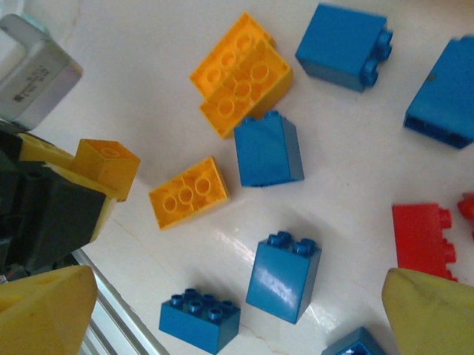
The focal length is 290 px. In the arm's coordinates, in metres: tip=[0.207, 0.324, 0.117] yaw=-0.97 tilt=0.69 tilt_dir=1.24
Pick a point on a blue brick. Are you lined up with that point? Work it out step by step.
Blue brick: pixel (284, 277)
Where the gripper would land, going straight down: (301, 246)
Offset right in the picture ~ -0.009 m
Offset up in the picture ~ -0.018 m
Picture right, in the arm's axes = (cos(yaw), sin(yaw)) = (cos(-0.97), sin(-0.97)) = (0.565, -0.825)
Picture up, in the arm's axes = (-sin(yaw), cos(yaw)) = (0.825, 0.565)
Move = offset right * picture right + offset up * picture up = -0.009 * (0.565, -0.825) + (-0.018) * (0.825, 0.565) = (-0.020, -0.003) m
Target = tip + move = (0.207, 0.324) + (-0.020, -0.003) = (0.187, 0.321) m
Length of the move = sqrt((-0.020)**2 + (-0.003)**2) = 0.02022 m
Lined up (within 0.02 m)? 0.02022 >= 0.02, so no
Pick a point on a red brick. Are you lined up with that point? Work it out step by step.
Red brick: pixel (422, 233)
Where the gripper would land, going straight down: (301, 246)
Offset right in the picture ~ 0.058 m
Offset up in the picture ~ 0.010 m
Picture right, in the arm's axes = (cos(yaw), sin(yaw)) = (cos(-0.97), sin(-0.97)) = (0.565, -0.825)
Picture up, in the arm's axes = (-sin(yaw), cos(yaw)) = (0.825, 0.565)
Move = offset right * picture right + offset up * picture up = 0.058 * (0.565, -0.825) + 0.010 * (0.825, 0.565) = (0.041, -0.042) m
Target = tip + move = (0.207, 0.324) + (0.041, -0.042) = (0.248, 0.282) m
Length of the move = sqrt(0.041**2 + (-0.042)**2) = 0.059 m
Lined up (within 0.02 m)? 0.059 >= 0.02, so no
